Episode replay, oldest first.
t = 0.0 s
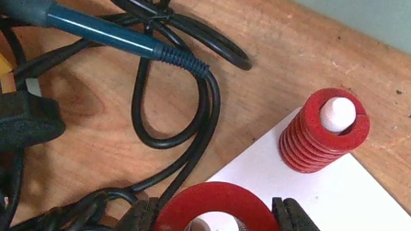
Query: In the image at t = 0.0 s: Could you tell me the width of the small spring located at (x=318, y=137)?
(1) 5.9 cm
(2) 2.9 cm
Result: (2)
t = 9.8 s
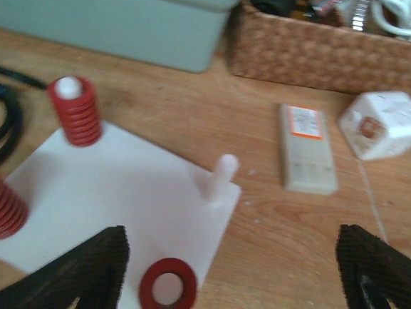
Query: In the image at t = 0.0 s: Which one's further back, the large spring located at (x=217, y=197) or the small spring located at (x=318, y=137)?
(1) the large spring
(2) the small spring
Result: (2)
